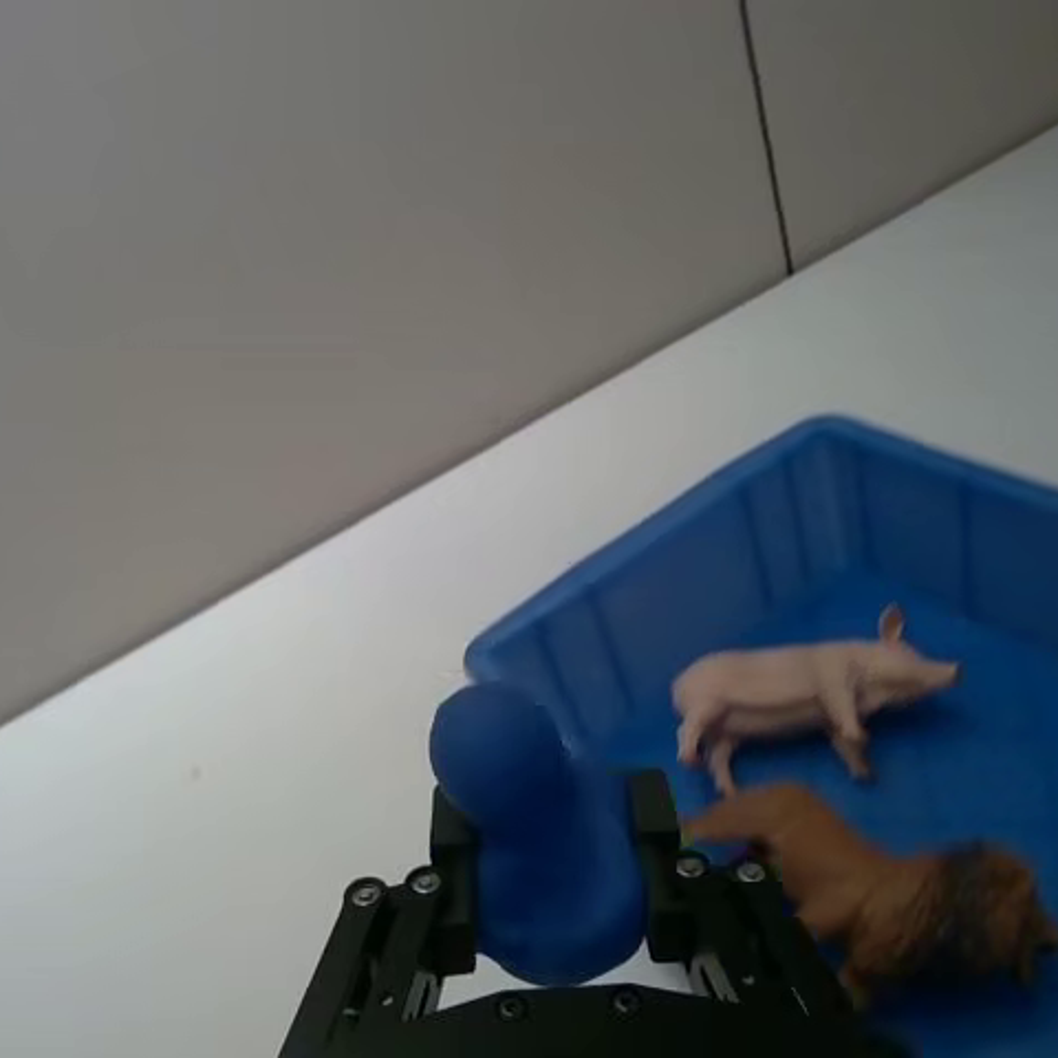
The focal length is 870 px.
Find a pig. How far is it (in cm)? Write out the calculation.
Location: (737, 695)
Opposite edges: (679, 747), (959, 669)
Span in pixels = sqrt((959 - 679)^2 + (747 - 669)^2) = 291 px
Physical span ≈ 9.3 cm
Depth = focal length * physical span / span in pixels = 870 * 9.3 / 291 = 27.8 cm
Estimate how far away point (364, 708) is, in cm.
38.6
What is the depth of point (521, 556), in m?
0.45
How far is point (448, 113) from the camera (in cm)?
48.2
